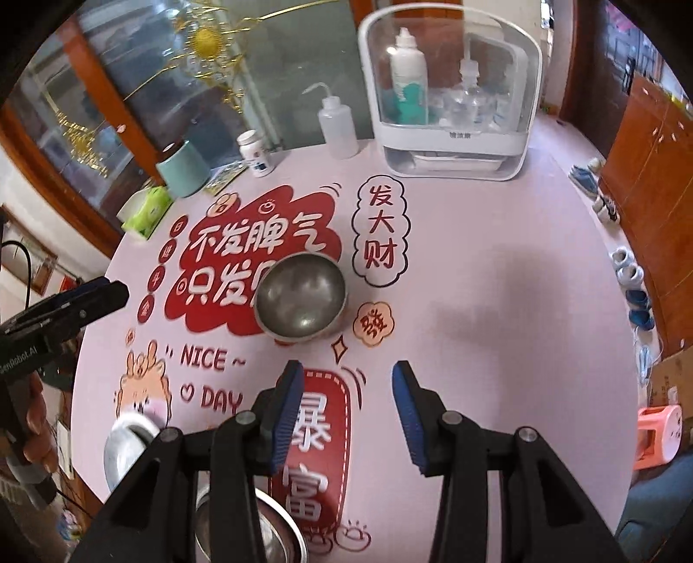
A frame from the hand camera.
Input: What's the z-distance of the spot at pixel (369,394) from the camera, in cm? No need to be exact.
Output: 28
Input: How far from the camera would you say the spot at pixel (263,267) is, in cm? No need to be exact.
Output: 39
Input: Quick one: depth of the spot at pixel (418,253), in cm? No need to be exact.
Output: 35
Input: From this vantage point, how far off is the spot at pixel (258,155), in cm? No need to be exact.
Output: 46
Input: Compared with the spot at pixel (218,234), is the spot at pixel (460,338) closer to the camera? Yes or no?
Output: Yes
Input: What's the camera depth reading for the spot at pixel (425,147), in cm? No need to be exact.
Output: 33
